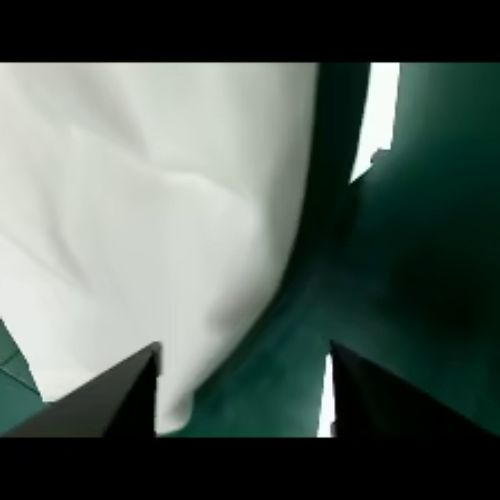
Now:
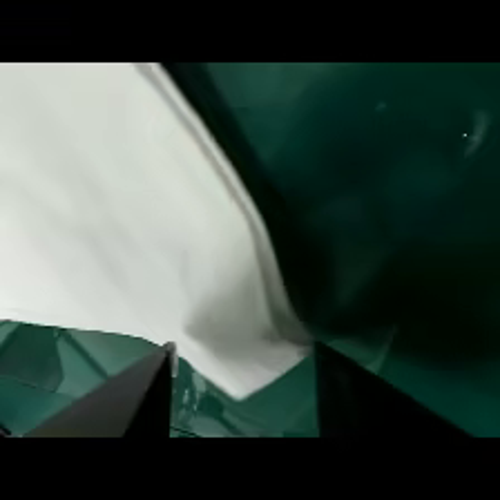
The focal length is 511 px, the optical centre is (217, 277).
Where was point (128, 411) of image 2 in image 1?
on the gripper
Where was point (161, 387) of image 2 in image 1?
on the gripper
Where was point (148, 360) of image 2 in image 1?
on the gripper
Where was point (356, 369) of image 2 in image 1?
on the gripper
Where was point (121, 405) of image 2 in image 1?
on the gripper
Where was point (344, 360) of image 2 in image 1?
on the gripper
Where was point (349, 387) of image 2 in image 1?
on the gripper
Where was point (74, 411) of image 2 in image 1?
on the gripper
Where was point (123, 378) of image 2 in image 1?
on the gripper
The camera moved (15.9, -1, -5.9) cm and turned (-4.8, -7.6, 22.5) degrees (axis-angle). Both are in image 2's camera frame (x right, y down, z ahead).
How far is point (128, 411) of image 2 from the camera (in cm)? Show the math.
Match in image 1: it moves with the camera, so can't triangulate
Depth by eye ~ 12.0 cm
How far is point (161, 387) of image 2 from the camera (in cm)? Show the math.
Match in image 1: it moves with the camera, so can't triangulate
Depth by eye ~ 14.7 cm
